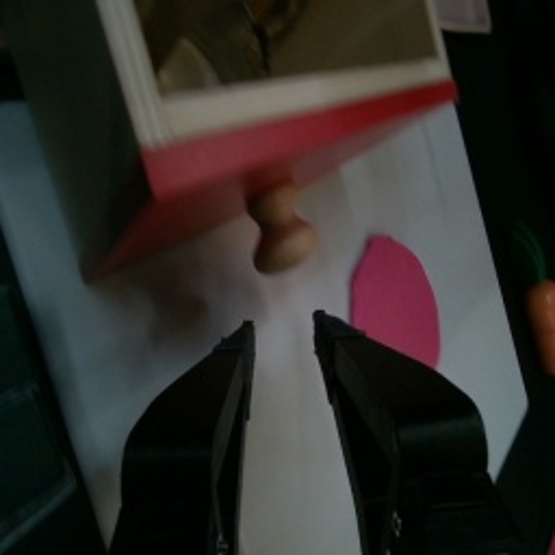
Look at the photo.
What is the depth value of pixel (x=465, y=187)? Use a full sentence.

In camera coordinates, pixel (x=465, y=187) has a depth of 0.320 metres.

How much farther from the viewer is pixel (x=523, y=317) than pixel (x=369, y=220)? Use a full sentence.

The front-to-back separation from pixel (x=369, y=220) back to pixel (x=523, y=317) is 0.108 metres.

What's the camera depth reading for pixel (x=48, y=484)? Use a full sentence.

Looking through the camera, pixel (x=48, y=484) is about 0.120 metres away.

Depth difference? pixel (x=213, y=356) vs. pixel (x=473, y=530). Use a full sentence.

Measured from the camera, pixel (x=213, y=356) sits behind pixel (x=473, y=530) by 0.045 metres.

How far do you reckon pixel (x=523, y=317) is from pixel (x=465, y=187)? Use a full sentence.

distance from pixel (x=523, y=317) to pixel (x=465, y=187) is roughly 0.124 metres

Can you measure pixel (x=213, y=356) to pixel (x=369, y=220)? Use a full sentence.

Pixel (x=369, y=220) lies at a distance from pixel (x=213, y=356) of about 0.161 metres.

Checking: how far is pixel (x=48, y=484) from pixel (x=11, y=200)? Use a full sentence.

The real-world distance between pixel (x=48, y=484) and pixel (x=11, y=200) is approximately 0.079 metres.

Compute the depth of pixel (x=11, y=200) in camera coordinates. Use a full sentence.

The camera depth at pixel (x=11, y=200) is 0.124 metres.

